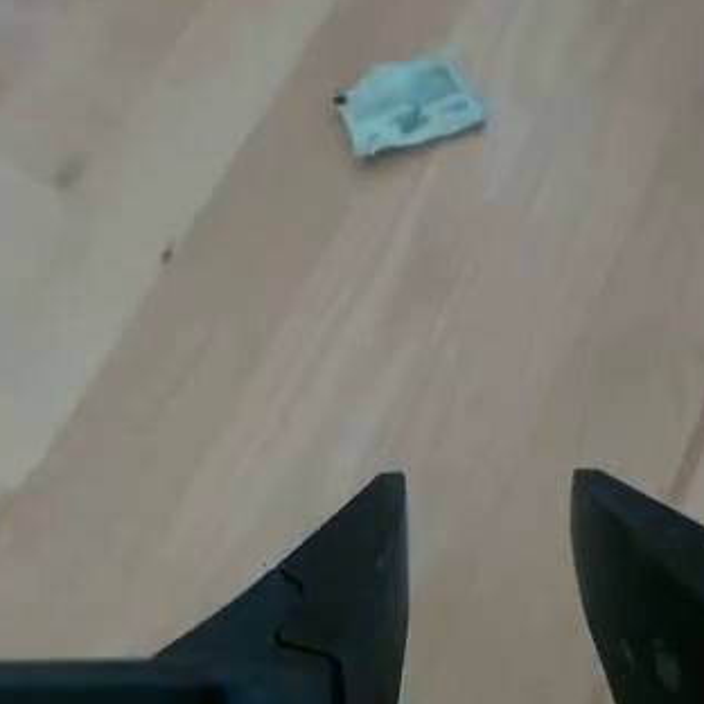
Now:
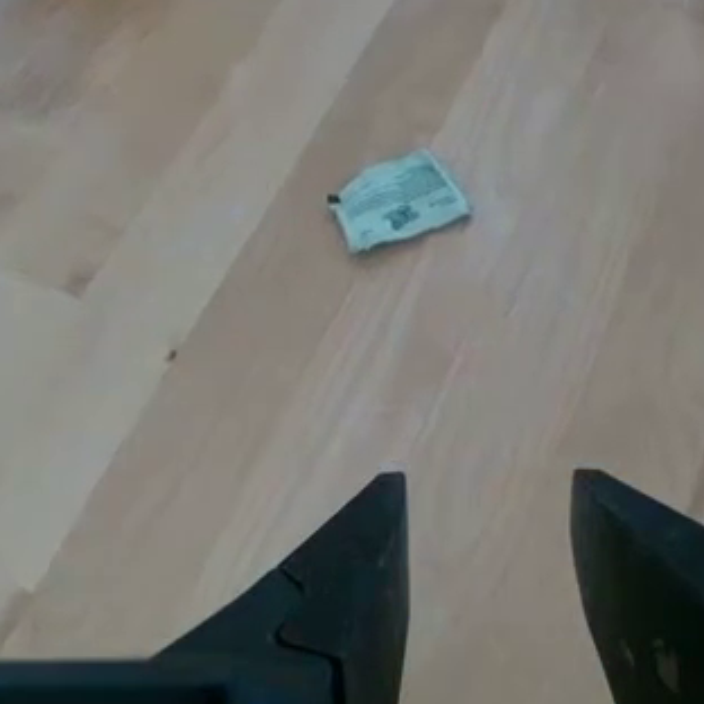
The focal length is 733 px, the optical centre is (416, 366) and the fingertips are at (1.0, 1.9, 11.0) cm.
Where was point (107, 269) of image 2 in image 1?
[99, 164]
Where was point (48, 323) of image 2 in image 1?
[36, 218]
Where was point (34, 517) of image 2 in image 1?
[21, 417]
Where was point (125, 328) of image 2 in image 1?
[118, 226]
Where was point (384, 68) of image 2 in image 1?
out of view
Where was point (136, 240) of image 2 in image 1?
[131, 134]
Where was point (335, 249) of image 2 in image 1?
[339, 151]
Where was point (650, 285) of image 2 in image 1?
[663, 210]
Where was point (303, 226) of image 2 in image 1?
[307, 125]
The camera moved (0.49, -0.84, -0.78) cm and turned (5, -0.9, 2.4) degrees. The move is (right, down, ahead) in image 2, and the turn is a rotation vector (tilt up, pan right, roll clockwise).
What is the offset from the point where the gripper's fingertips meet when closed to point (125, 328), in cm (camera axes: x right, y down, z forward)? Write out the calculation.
Match in image 1: (118, 226)
Lens distortion: small
Corrected for the turn = (118, 226) rotated by (-5, 0.9, -2.4) degrees = (131, 304)
Parallax in y = 304 - 328 = -24 px
Pixels from centre = 304 - 366 = -62 px
Depth = (focal length * move down - pixels from centre * move ahead) / parallax = (733 * (-0.84) - (-62) * (-0.78)) / (-24) = (-615.72 - 48.36) / (-24) = -664.08 / (-24) = 27.7 cm
Right of the camera = (x - centre x) * depth / focal length = (125 - 416) * 27.7 / 733 = -11.0 cm
Down from the camera = (y - centre y) * depth / focal length = (328 - 366) * 27.7 / 733 = -1.4 cm
From the fingertips = (right, down, depth) - fingertips = (-11.0, -1.4, 27.7) - (1.0, 1.9, 11.0) = (-12.0, -3.3, 16.7) cm
Between the fingers? no
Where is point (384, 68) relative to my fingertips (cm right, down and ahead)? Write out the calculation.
Match in image 1: out of view, so can't triangulate
Depth by eye ~ 31.7 cm
Right of the camera = (x - centre x) * depth / focal length = (384 - 416) * 31.7 / 733 = -1.4 cm
Down from the camera = (y - centre y) * depth / focal length = (68 - 366) * 31.7 / 733 = -12.9 cm
From the fingertips = (right, down, depth) - fingertips = (-1.4, -12.9, 31.7) - (1.0, 1.9, 11.0) = (-2.4, -14.8, 20.7) cm
Between the fingers? no
